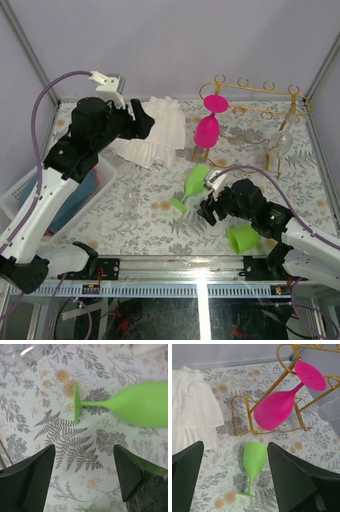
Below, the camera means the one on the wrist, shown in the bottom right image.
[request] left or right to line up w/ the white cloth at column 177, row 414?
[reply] Left, no doubt.
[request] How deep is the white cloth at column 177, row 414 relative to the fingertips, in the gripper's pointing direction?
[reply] Around 252 mm to go.
